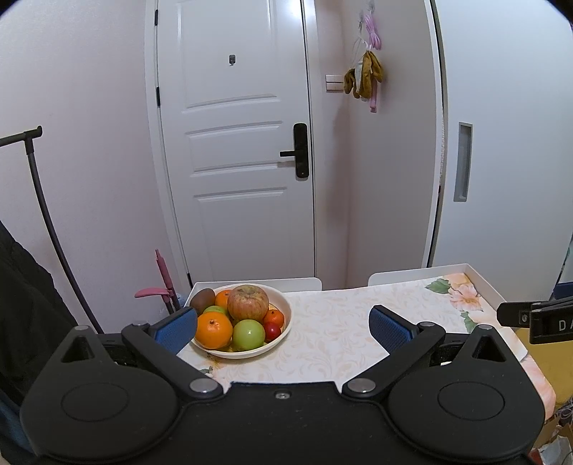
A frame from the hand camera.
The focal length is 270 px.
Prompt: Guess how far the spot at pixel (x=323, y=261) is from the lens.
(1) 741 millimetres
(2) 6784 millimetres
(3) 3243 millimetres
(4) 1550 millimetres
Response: 4

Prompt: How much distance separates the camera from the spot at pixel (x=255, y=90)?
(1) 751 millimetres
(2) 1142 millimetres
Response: 2

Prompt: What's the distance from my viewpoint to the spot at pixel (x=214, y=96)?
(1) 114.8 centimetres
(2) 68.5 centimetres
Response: 1

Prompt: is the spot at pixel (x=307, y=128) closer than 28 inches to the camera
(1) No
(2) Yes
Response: 1

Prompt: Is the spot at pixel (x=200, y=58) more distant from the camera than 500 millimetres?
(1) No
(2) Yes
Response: 2

